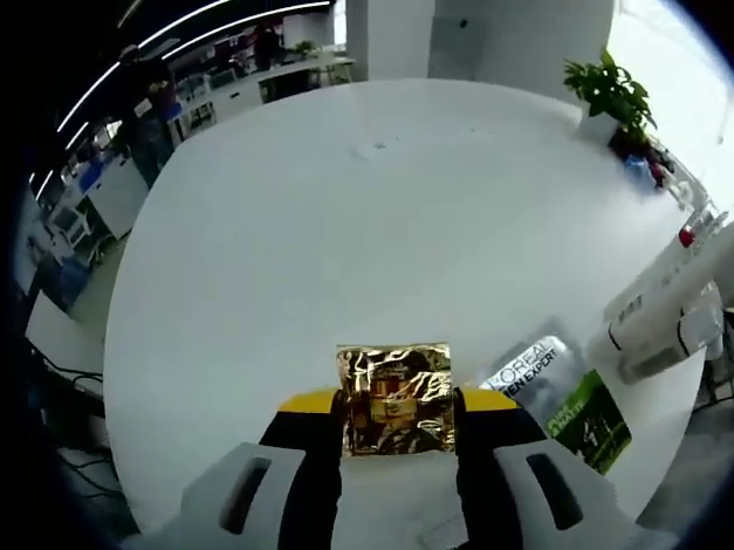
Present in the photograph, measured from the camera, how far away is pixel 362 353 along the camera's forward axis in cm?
13.1

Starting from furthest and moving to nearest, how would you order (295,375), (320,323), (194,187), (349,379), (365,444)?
(194,187), (320,323), (295,375), (349,379), (365,444)

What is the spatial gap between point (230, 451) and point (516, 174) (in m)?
0.458

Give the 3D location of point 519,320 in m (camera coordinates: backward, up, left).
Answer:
(-0.173, -0.036, -0.123)

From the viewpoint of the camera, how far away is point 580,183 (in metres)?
0.297

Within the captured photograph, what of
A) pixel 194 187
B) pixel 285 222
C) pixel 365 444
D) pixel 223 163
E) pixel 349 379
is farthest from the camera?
pixel 223 163

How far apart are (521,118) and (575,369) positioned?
0.665 m

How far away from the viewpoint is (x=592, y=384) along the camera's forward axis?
0.410 feet

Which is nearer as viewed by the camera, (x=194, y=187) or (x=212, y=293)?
(x=212, y=293)

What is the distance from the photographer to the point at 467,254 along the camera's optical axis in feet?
0.701

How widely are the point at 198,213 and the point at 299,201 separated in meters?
0.167

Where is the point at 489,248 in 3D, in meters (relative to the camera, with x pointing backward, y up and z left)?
(-0.217, 0.026, -0.117)

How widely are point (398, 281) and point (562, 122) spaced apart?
0.935 m

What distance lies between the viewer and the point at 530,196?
0.872 ft

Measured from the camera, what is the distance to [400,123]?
40.3 cm

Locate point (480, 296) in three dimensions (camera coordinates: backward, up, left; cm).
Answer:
(-18.8, -1.7, -9.3)

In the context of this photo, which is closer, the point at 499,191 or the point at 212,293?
the point at 212,293

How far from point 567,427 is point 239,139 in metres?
0.689

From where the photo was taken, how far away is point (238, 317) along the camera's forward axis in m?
0.194

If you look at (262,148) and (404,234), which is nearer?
(404,234)

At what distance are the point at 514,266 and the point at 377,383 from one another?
6.67 inches

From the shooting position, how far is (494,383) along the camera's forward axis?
5.73 inches

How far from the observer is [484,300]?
0.612 feet
